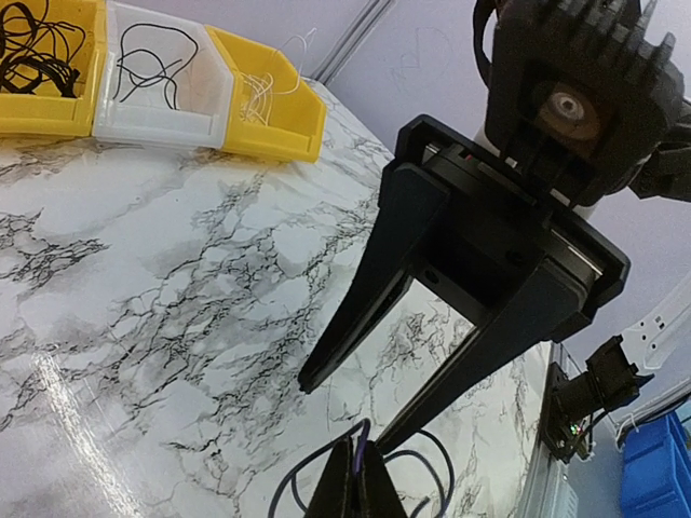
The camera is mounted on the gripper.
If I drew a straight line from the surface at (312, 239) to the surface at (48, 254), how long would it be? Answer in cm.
23.3
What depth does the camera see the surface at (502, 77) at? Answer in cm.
6.4
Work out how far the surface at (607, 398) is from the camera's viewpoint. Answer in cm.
37.6
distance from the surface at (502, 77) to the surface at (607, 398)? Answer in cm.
48.5
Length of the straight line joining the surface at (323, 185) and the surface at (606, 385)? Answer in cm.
44.8
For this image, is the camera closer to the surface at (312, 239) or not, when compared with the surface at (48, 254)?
No.
